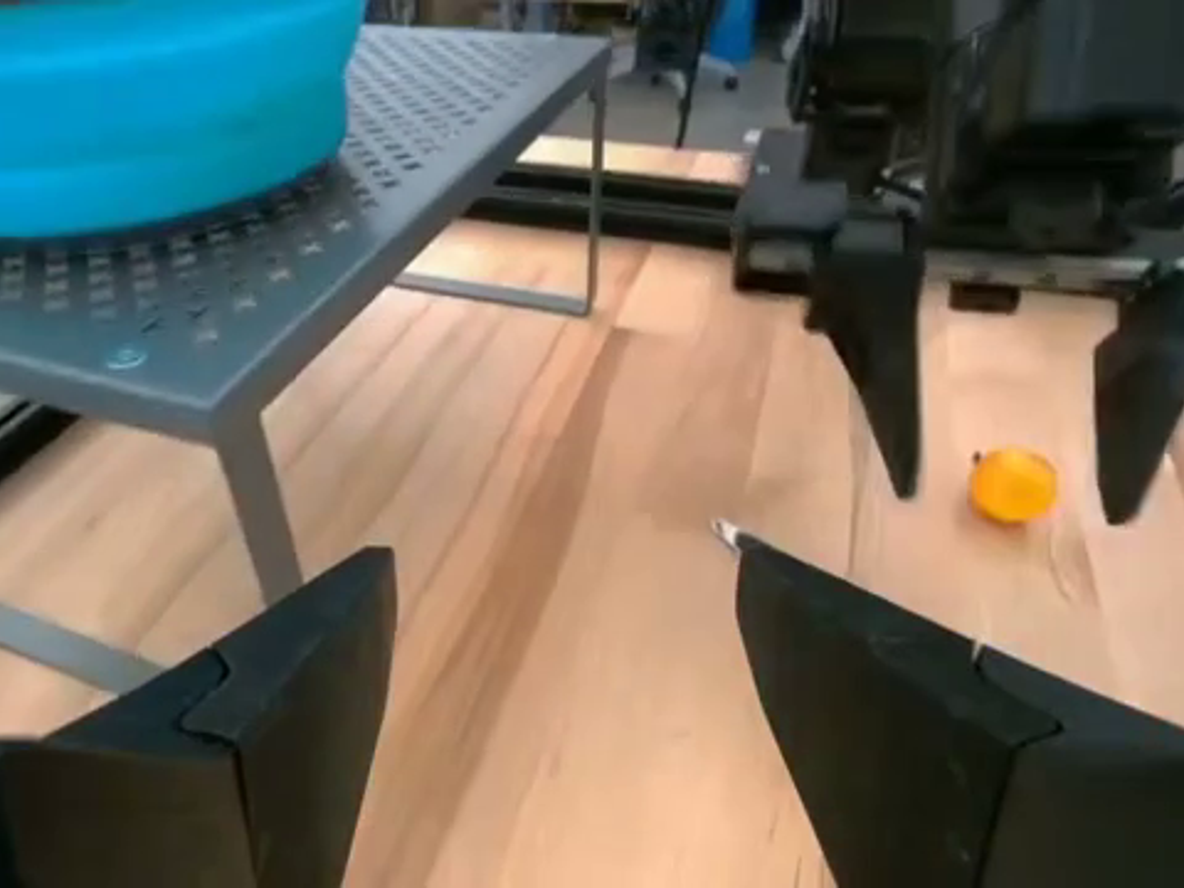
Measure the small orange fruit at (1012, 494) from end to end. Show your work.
Physical size ≈ 3.2 cm
Endpoints: (1012, 447), (1012, 524)
Size in the image = 524 - 447 = 77 px
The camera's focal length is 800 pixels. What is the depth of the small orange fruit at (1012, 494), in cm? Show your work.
Distance from the camera = focal length × physical size / size in the image = 800 × 3.2 / 77 = 33.2 cm
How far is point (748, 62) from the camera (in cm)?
365.1
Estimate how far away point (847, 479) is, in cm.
36.5
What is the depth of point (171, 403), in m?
0.173
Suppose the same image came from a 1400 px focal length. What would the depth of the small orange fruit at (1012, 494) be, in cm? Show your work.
Distance from the camera = focal length × physical size / size in the image = 1400 × 3.2 / 77 = 58.2 cm
